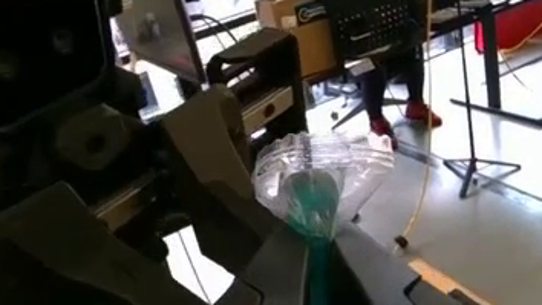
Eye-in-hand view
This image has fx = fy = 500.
Operator: Which one is more distant from the lens: the point at column 52, row 279 or the point at column 152, row 190?
Robot: the point at column 152, row 190
Operator: As seen in the photo, which lies farther from the camera: the point at column 450, row 256 or the point at column 432, row 296?
Robot: the point at column 450, row 256
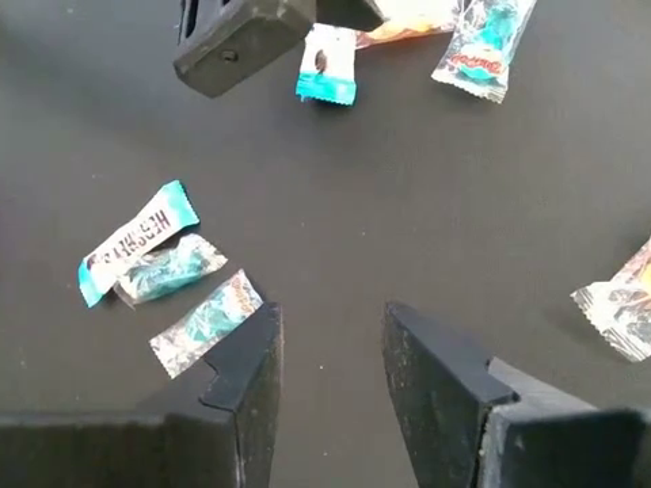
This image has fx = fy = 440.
Operator: Which one is more distant from the lens: the point at column 312, row 453 or the point at column 4, row 426?
Robot: the point at column 312, row 453
Operator: As seen in the photo, which lies farther from the camera: the point at column 402, row 220 or the point at column 10, row 389?
Robot: the point at column 10, row 389
